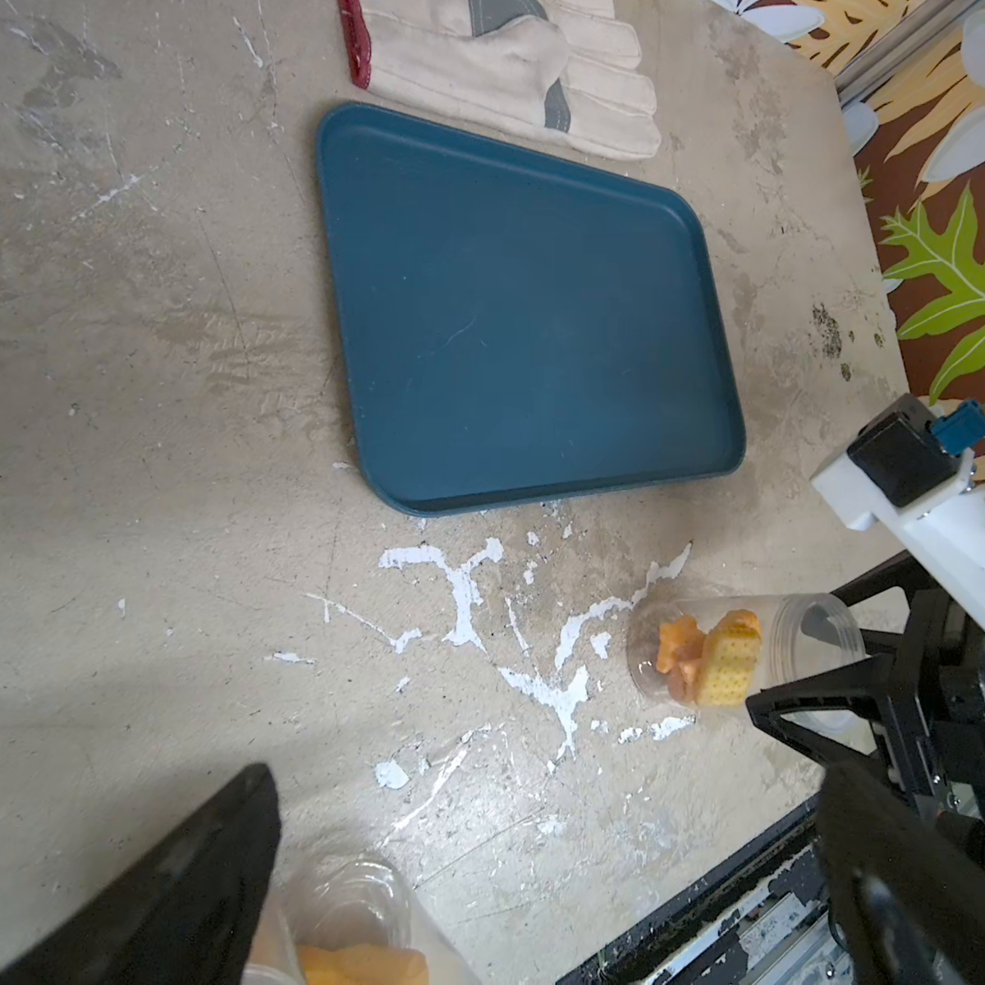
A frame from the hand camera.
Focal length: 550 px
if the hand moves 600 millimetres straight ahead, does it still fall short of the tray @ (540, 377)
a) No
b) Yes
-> a
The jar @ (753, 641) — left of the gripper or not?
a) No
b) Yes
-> a
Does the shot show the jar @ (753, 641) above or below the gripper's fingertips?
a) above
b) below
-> a
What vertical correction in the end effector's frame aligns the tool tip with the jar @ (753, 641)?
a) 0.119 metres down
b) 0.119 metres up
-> a
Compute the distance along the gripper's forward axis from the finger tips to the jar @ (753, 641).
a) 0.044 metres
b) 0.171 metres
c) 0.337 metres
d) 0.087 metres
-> b
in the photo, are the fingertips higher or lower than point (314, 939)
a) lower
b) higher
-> b
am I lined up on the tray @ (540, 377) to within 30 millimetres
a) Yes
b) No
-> a
